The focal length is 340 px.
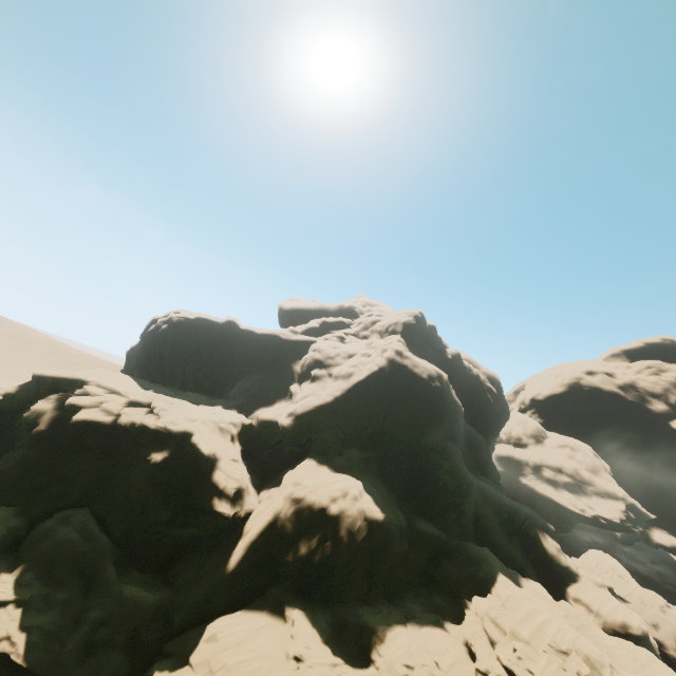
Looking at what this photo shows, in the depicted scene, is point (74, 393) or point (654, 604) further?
point (654, 604)

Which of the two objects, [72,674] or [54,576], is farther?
[54,576]

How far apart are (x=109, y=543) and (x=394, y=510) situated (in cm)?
2318

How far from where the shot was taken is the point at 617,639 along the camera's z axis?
27.9 meters

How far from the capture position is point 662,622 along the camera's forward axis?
45.7 m

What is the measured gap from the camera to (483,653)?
20.1m

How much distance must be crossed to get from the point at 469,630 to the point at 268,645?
41.3ft

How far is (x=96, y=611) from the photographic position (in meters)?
21.0

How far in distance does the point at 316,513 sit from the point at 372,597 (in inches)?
291

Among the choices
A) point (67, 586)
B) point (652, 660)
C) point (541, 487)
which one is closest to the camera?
point (67, 586)

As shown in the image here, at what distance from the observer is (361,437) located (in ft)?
128

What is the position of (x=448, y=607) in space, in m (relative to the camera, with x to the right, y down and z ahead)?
(8.36, 20.44, 25.59)

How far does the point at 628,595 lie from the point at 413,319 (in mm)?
50927

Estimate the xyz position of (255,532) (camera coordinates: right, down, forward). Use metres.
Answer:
(-6.25, 14.69, 25.48)

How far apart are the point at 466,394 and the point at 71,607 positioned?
57533mm

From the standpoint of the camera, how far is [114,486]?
2847 cm

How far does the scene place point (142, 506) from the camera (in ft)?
87.2

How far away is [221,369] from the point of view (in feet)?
165

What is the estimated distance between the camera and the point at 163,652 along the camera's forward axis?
2019cm

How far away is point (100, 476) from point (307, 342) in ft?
99.4

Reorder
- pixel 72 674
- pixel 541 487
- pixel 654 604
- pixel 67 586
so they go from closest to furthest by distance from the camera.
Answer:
1. pixel 72 674
2. pixel 67 586
3. pixel 654 604
4. pixel 541 487

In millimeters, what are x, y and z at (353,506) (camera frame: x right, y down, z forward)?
(1230, 13528, 27141)

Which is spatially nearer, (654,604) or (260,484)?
(260,484)
